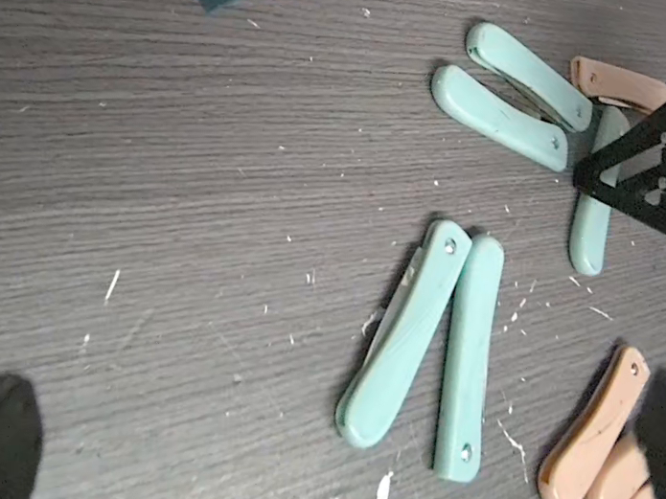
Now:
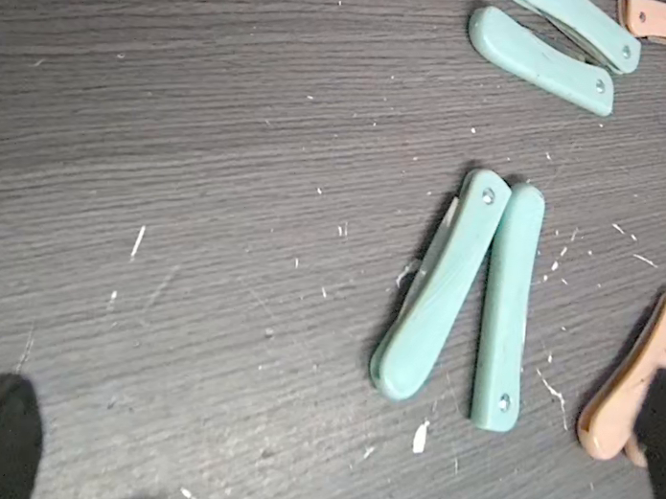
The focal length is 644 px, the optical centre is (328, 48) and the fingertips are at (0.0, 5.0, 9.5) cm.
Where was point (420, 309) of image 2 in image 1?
[384, 357]
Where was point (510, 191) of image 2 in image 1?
[471, 242]
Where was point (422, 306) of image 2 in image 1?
[386, 355]
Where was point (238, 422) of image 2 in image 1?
[204, 470]
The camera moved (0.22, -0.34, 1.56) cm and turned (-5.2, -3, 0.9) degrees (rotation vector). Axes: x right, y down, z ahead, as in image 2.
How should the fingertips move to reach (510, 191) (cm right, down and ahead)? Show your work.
Match in image 1: (471, 242)
Lens distortion: small, but non-square pixels can throw off triangulation
Depth by eye ≈ 29.4 cm
Right of the camera ≈ 8.3 cm
Down from the camera ≈ 6.1 cm
Offset = (right, down, depth) − fingertips = (8.3, 6.1, 29.4) − (0.0, 5.0, 9.5) = (8.3, 1.1, 19.9) cm
Is that point where the fingertips would close? no
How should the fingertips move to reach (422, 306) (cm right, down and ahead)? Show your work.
Match in image 1: (386, 355)
Lens distortion: small, but non-square pixels can throw off triangulation
Depth by eye ≈ 25.4 cm
Right of the camera ≈ 3.7 cm
Down from the camera ≈ 9.5 cm
Offset = (right, down, depth) − fingertips = (3.7, 9.5, 25.4) − (0.0, 5.0, 9.5) = (3.7, 4.5, 15.9) cm
Is that point where the fingertips would close? no
